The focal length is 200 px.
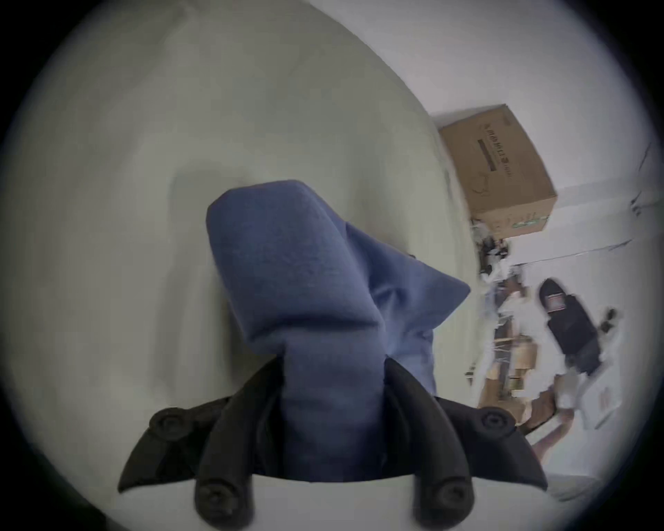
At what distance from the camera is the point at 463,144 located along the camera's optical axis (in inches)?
30.19

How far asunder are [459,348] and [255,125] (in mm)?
539

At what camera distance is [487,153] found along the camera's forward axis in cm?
67.3

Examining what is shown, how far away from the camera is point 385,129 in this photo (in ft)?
0.801

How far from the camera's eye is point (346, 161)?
16.0 cm

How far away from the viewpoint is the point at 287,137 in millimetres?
119

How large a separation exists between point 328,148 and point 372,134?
0.108 meters

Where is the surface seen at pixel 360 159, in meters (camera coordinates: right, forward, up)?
(0.028, 0.176, 0.107)

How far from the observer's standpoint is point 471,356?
0.478 meters

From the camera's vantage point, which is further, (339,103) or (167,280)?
(339,103)

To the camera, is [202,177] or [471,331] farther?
[471,331]

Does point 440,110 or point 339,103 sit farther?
point 440,110

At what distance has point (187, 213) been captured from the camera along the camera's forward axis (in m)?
0.074

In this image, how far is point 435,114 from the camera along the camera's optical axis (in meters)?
0.770

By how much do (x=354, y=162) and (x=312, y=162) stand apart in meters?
0.055

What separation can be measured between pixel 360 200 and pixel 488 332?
3.261ft

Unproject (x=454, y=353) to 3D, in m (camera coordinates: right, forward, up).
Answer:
(0.267, 0.350, -0.189)

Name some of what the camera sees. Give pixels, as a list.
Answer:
- blue cloth (287, 258)
